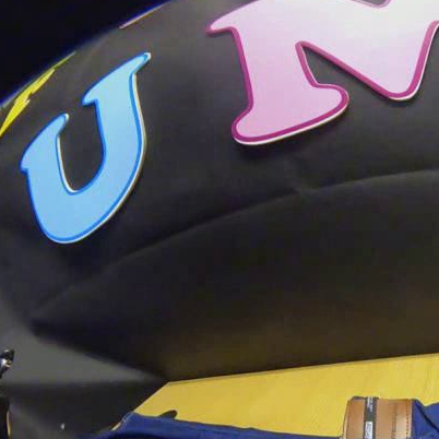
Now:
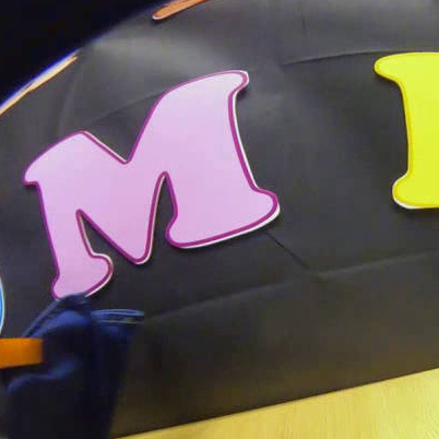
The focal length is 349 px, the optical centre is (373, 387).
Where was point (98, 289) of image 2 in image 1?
[322, 123]
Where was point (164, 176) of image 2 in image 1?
out of view
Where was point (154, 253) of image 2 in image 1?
[422, 92]
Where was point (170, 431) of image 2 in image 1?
[363, 367]
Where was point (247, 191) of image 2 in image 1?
out of view
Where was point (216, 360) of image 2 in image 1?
out of view
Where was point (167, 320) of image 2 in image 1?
[424, 187]
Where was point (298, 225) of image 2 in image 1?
out of view
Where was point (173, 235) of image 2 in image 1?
out of view
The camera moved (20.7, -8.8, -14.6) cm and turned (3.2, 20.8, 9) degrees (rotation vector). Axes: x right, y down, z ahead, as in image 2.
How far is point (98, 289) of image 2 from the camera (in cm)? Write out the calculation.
Match in image 1: (322, 123)
Lens distortion: too large to triangulate
Depth: about 36.0 cm
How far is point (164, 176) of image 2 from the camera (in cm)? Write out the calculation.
Match in image 1: out of view, so can't triangulate
Depth: about 29.6 cm
